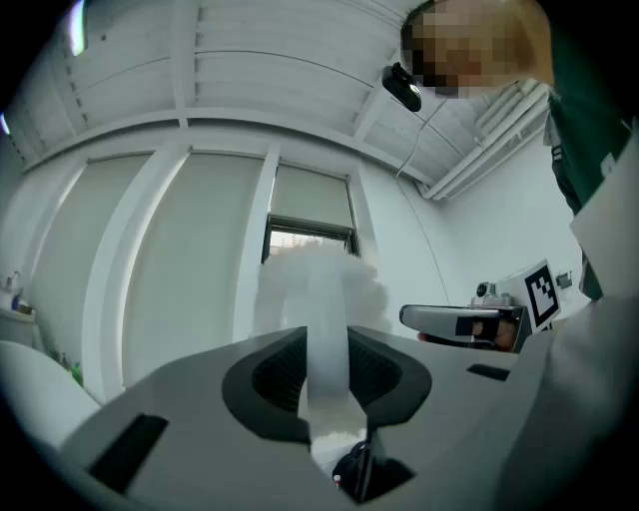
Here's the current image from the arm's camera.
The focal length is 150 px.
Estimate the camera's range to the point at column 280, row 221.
The camera is 42.6 inches from the point at column 280, row 221.
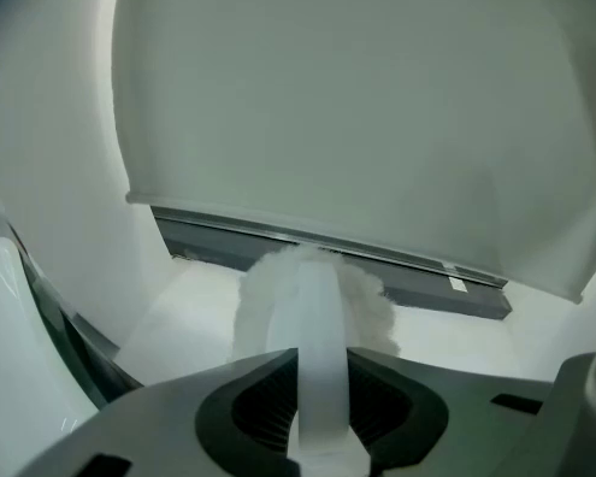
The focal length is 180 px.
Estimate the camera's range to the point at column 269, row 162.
The camera is 15.1 inches from the point at column 269, row 162.
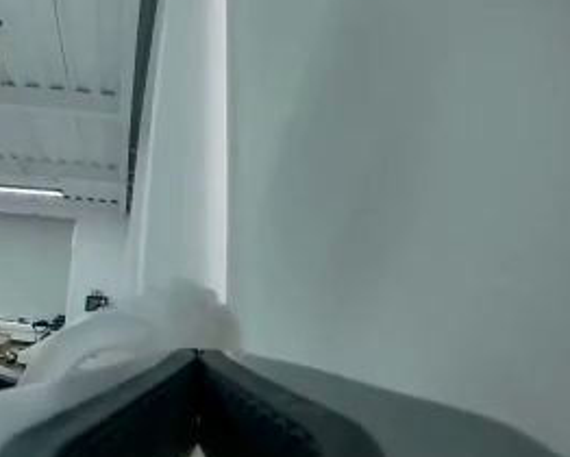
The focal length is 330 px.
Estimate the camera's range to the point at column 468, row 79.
The camera is 8.1 inches from the point at column 468, row 79.
